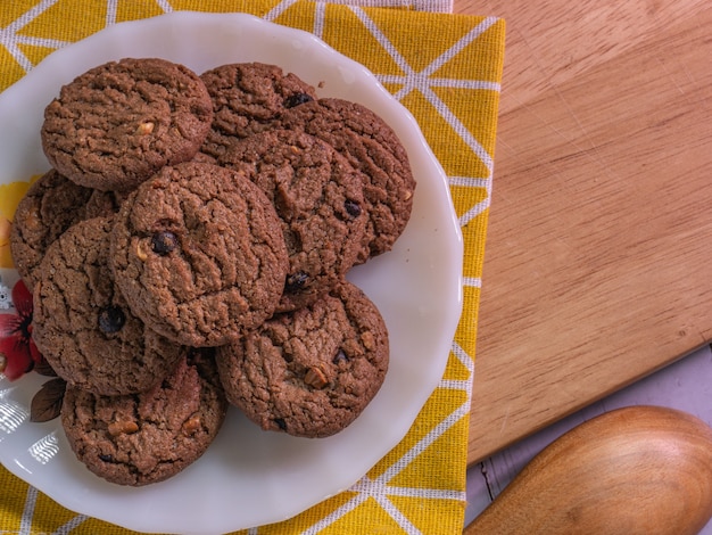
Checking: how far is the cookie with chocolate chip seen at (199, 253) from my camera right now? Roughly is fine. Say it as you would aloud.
Three hundred forty-six millimetres
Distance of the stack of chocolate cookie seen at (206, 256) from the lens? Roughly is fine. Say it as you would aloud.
Three hundred forty-six millimetres
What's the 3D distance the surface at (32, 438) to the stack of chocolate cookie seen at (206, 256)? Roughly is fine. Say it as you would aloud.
One hundred three millimetres
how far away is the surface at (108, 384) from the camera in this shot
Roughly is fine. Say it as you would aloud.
Three hundred sixty-two millimetres
